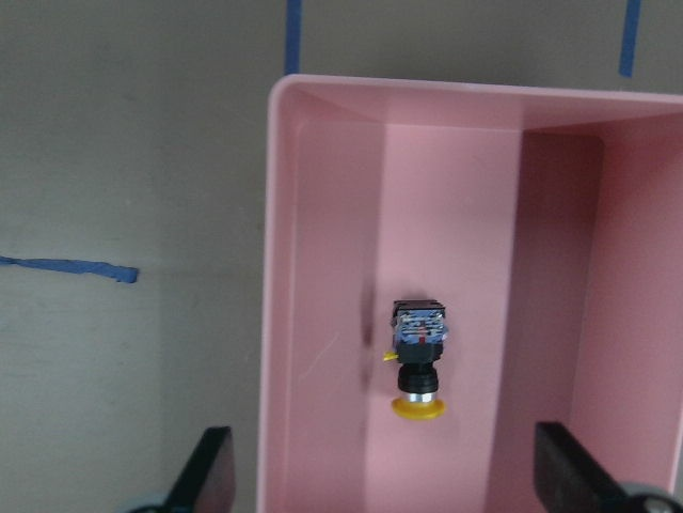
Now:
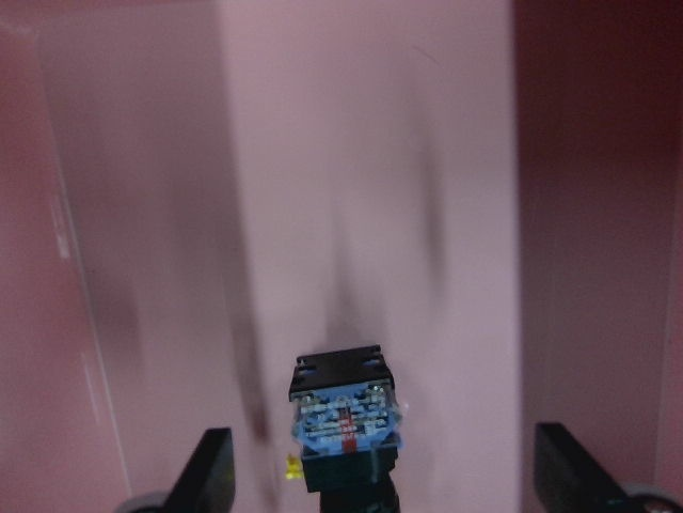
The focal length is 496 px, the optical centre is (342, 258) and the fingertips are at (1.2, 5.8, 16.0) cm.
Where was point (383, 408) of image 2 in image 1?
[441, 323]
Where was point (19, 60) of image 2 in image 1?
[294, 140]
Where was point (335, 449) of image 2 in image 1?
[415, 341]
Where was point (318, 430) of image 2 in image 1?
[408, 330]
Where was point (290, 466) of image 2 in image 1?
[386, 354]
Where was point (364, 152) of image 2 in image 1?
[443, 203]
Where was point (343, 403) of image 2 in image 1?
[422, 318]
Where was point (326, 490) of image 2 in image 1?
[406, 362]
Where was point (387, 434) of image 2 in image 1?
[440, 338]
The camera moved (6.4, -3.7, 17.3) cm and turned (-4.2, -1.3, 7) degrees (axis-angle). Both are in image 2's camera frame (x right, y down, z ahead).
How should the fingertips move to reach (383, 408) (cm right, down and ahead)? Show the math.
In image 1: (441, 323)
Lens distortion: small
With the camera's turn undone = (441, 323) rotated by (4.2, 1.3, -7) degrees = (457, 273)
Disparity in y = 273 - 408 = -135 px
Pixels from centre = 273 - 258 = 15 px
Depth = (focal length * move down - pixels from centre * move ahead) / disparity = (496 * (-3.7) - 15 * 17.3) / (-135) = (-1835.2 - 259.5) / (-135) = -2094.7 / (-135) = 15.5 cm
Right of the camera = (x - centre x) * depth / focal length = (383 - 342) * 15.5 / 496 = 1.3 cm
Down from the camera = (y - centre y) * depth / focal length = (408 - 258) * 15.5 / 496 = 4.7 cm
Offset = (right, down, depth) - fingertips = (1.3, 4.7, 15.5) - (1.2, 5.8, 16.0) = (0.1, -1.1, -0.5) cm
Is that point where the fingertips would close? maybe
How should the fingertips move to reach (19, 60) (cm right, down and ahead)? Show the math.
In image 1: (294, 140)
Lens distortion: small
With the camera's turn undone = (294, 140) rotated by (4.2, 1.3, -7) degrees = (288, 107)
Disparity in x = 288 - 19 = 269 px
Pixels from centre = 288 - 342 = -54 px
Depth = (focal length * move right - pixels from centre * move ahead) / disparity = (496 * 6.4 - (-54) * 17.3) / 269 = (3174.4 - (-934.2)) / 269 = 4108.6 / 269 = 15.3 cm
Right of the camera = (x - centre x) * depth / focal length = (19 - 342) * 15.3 / 496 = -10.0 cm
Down from the camera = (y - centre y) * depth / focal length = (60 - 258) * 15.3 / 496 = -6.1 cm
Offset = (right, down, depth) - fingertips = (-10.0, -6.1, 15.3) - (1.2, 5.8, 16.0) = (-11.2, -11.9, -0.7) cm
Is that point where the fingertips would close? no
